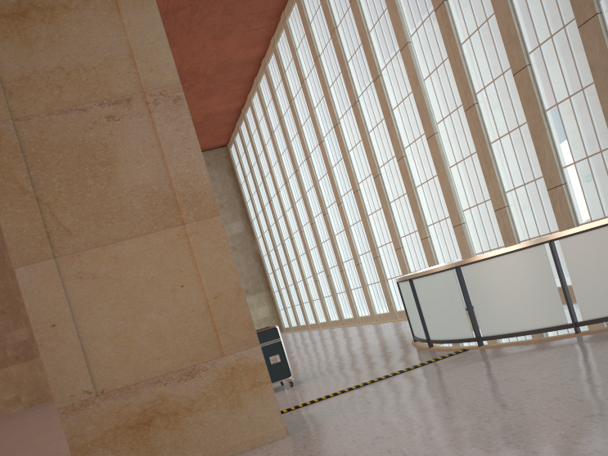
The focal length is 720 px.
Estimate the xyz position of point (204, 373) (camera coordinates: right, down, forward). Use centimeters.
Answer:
(-149, 216, 1068)

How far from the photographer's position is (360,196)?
36668 millimetres

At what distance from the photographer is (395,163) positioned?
104ft

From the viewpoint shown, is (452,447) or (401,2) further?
(401,2)

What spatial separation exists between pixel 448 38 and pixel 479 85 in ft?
6.82

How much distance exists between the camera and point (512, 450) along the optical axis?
6520 mm

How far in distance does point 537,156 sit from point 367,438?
14.5m

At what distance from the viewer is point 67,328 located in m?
10.4

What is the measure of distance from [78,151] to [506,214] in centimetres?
1617

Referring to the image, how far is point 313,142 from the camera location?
42.2m

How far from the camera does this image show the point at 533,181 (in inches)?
862

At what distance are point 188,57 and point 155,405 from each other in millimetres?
35565

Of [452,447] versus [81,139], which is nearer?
[452,447]

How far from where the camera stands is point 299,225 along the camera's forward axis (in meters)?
49.8

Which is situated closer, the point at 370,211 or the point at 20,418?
the point at 370,211

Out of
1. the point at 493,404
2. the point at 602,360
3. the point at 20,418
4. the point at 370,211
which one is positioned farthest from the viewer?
the point at 20,418

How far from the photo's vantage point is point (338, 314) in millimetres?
46148

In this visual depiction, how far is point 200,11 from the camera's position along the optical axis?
124 ft

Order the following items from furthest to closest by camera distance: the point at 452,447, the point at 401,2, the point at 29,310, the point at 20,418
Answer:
the point at 20,418, the point at 401,2, the point at 29,310, the point at 452,447

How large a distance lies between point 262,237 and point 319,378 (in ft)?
151

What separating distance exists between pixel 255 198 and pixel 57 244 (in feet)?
169

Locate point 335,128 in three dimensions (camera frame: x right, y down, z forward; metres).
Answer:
(1.60, -5.04, 37.63)

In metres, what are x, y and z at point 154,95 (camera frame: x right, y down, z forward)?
(-2.23, -1.97, 11.20)
